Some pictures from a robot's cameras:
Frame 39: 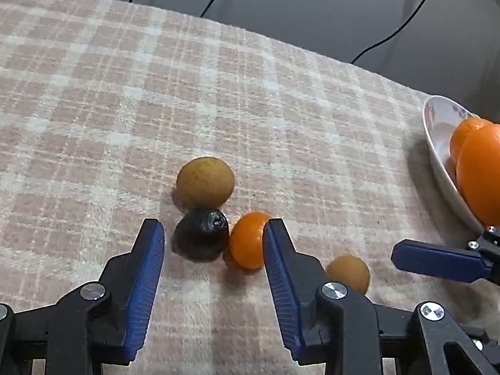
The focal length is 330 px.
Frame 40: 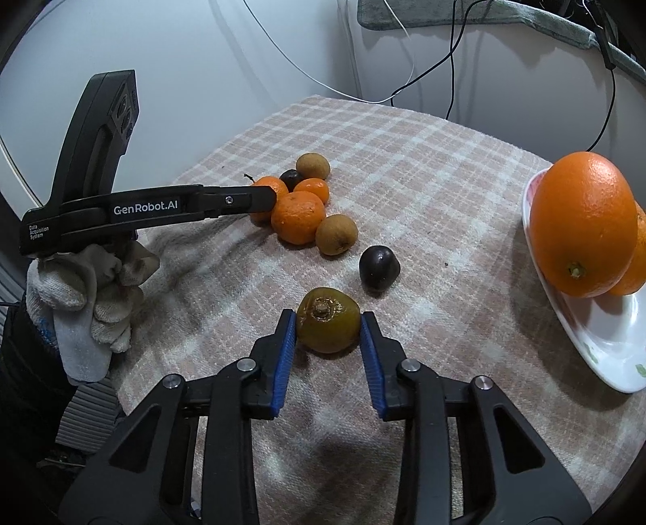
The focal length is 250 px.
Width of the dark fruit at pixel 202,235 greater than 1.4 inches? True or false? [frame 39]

False

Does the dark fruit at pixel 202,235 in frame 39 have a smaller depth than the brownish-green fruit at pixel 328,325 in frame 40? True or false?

False

